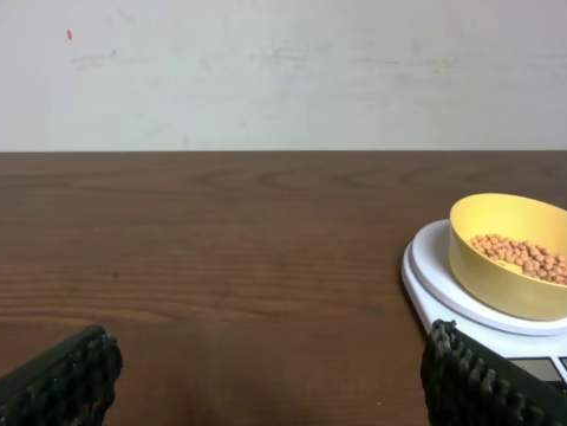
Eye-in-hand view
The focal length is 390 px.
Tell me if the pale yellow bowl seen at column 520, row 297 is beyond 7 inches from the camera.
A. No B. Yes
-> B.
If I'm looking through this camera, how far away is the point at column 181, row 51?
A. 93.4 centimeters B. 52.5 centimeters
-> B.
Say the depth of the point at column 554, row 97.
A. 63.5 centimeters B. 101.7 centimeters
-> A.
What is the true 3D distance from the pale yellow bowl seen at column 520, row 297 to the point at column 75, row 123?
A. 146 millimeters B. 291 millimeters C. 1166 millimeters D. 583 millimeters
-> D.
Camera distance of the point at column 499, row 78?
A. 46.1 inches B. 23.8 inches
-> B.
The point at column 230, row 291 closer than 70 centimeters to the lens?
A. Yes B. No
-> A.
